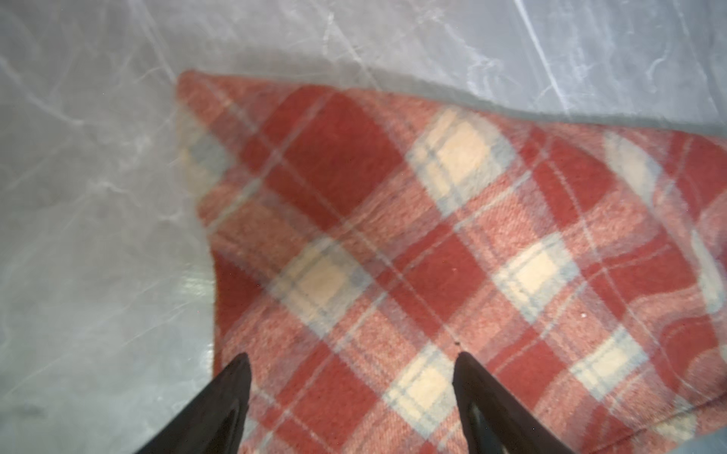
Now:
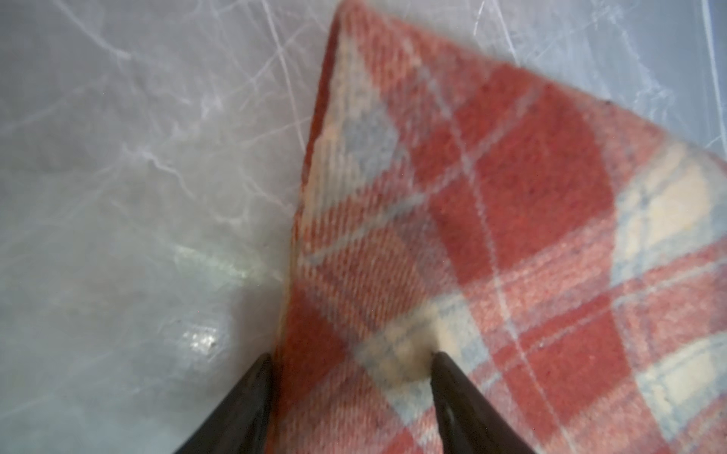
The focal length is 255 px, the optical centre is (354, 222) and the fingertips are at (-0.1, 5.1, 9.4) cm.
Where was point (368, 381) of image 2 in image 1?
[284, 308]
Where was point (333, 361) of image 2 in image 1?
[252, 297]
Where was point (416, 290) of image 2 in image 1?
[297, 239]
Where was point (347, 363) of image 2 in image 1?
[264, 297]
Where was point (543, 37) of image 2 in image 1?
[380, 44]
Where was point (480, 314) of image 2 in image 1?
[352, 249]
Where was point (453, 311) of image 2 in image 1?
[331, 250]
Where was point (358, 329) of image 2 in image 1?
[265, 272]
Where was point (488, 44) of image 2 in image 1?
[336, 58]
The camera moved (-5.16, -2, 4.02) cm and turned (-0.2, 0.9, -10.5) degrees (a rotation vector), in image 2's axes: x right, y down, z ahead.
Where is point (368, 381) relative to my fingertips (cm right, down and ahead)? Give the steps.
In image 1: (284, 308)
Lens distortion: small
Corrected for the turn = (284, 308) rotated by (0.2, -0.9, 10.5) degrees = (265, 293)
Parallax in x = 265 - 368 = -103 px
Pixels from centre = 265 - 354 = -89 px
Depth = (focal length * move right - pixels from centre * move ahead) / parallax = (255 * (-5.16) - (-89) * 4.02) / (-103) = (-1315.8 - (-357.78)) / (-103) = -958.02 / (-103) = 9.3 cm
Right of the camera: about 0.5 cm
Down from the camera: about 5.5 cm
Offset = (right, down, depth) - fingertips = (0.5, 5.5, 9.3) - (-0.1, 5.1, 9.4) = (0.6, 0.4, -0.1) cm
Between the fingers? yes
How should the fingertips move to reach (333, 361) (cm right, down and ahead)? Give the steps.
In image 1: (252, 297)
Lens distortion: small
Corrected for the turn = (252, 297) rotated by (0.2, -0.9, 10.5) degrees = (235, 276)
Parallax in x = 235 - 333 = -98 px
Pixels from centre = 235 - 354 = -119 px
Depth = (focal length * move right - pixels from centre * move ahead) / parallax = (255 * (-5.16) - (-119) * 4.02) / (-98) = (-1315.8 - (-478.38)) / (-98) = -837.42 / (-98) = 8.5 cm
Right of the camera: about -0.7 cm
Down from the camera: about 4.4 cm
Offset = (right, down, depth) - fingertips = (-0.7, 4.4, 8.5) - (-0.1, 5.1, 9.4) = (-0.6, -0.7, -0.9) cm
Between the fingers? yes
